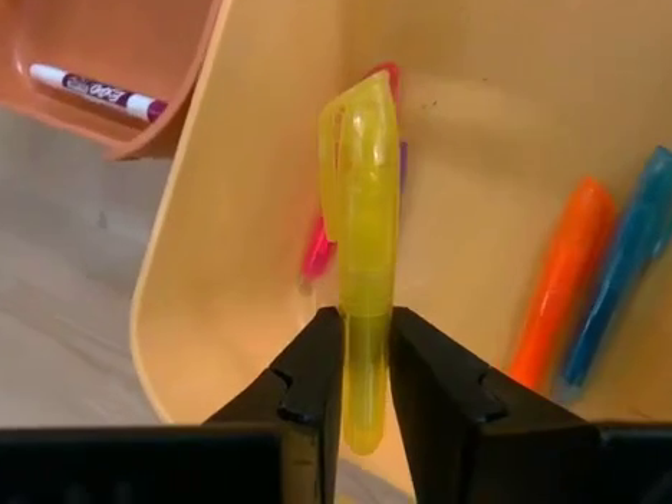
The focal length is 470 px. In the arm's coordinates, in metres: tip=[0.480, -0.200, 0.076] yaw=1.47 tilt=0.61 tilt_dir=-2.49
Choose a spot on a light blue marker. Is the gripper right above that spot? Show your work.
Light blue marker: pixel (629, 260)
Where the gripper would land: (368, 325)
Gap right in the picture: about 0.063 m
Gap up in the picture: about 0.017 m
Picture right, in the arm's axes = (cos(yaw), sin(yaw)) = (cos(1.47), sin(1.47)) = (0.101, 0.995)
Picture up, in the arm's axes = (-sin(yaw), cos(yaw)) = (-0.995, 0.101)
Move = gap right * picture right + gap up * picture up = 0.063 * (0.101, 0.995) + 0.017 * (-0.995, 0.101) = (-0.011, 0.064) m
New position = tip + move = (0.480, -0.200) + (-0.011, 0.064) = (0.469, -0.136) m
Distance to move = sqrt((-0.011)^2 + 0.064^2) = 0.065 m
Lined up (within 0.02 m)? 0.065 >= 0.02, so no
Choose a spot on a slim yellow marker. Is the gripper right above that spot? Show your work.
Slim yellow marker: pixel (361, 260)
Where the gripper would land: (368, 325)
Gap right in the picture: about 0.005 m
Gap up in the picture: about 0.015 m
Picture right, in the arm's axes = (cos(yaw), sin(yaw)) = (cos(1.47), sin(1.47)) = (0.101, 0.995)
Picture up, in the arm's axes = (-sin(yaw), cos(yaw)) = (-0.995, 0.101)
Move = gap right * picture right + gap up * picture up = 0.005 * (0.101, 0.995) + 0.015 * (-0.995, 0.101) = (-0.014, 0.006) m
New position = tip + move = (0.480, -0.200) + (-0.014, 0.006) = (0.466, -0.194) m
Distance to move = sqrt((-0.014)^2 + 0.006^2) = 0.015 m
Lined up (within 0.02 m)? 0.015 < 0.02, so yes
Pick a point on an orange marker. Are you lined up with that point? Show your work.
Orange marker: pixel (557, 286)
Where the gripper would land: (368, 325)
Gap right in the picture: about 0.041 m
Gap up in the picture: about 0.008 m
Picture right, in the arm's axes = (cos(yaw), sin(yaw)) = (cos(1.47), sin(1.47)) = (0.101, 0.995)
Picture up, in the arm's axes = (-sin(yaw), cos(yaw)) = (-0.995, 0.101)
Move = gap right * picture right + gap up * picture up = 0.041 * (0.101, 0.995) + 0.008 * (-0.995, 0.101) = (-0.004, 0.042) m
New position = tip + move = (0.480, -0.200) + (-0.004, 0.042) = (0.476, -0.158) m
Distance to move = sqrt((-0.004)^2 + 0.042^2) = 0.042 m
Lined up (within 0.02 m)? 0.042 >= 0.02, so no
